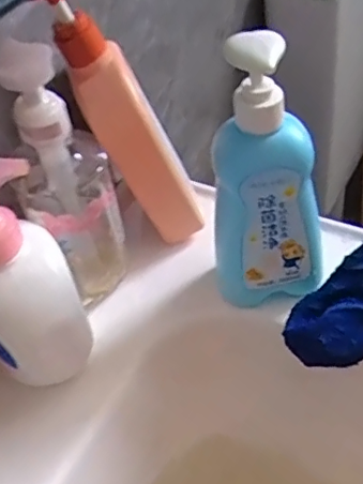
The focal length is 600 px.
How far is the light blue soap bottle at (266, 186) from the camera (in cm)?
41.4
